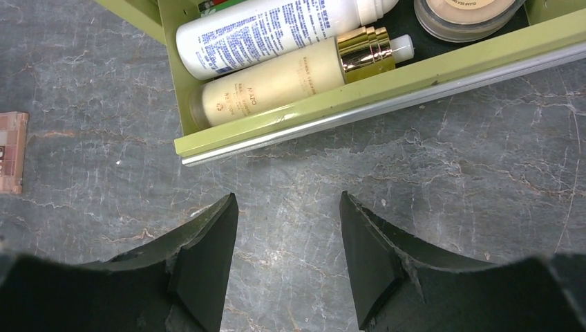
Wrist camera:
Swinging the camera to the left, is the square pink-brown eyeshadow palette at (15, 122) lost from view earlier or later than the middle of the current shot? Answer: Later
If the robot grabbed at the view's centre and missed the drawer at (540, 43), which way should the next attempt move, right or left? Answer: Right
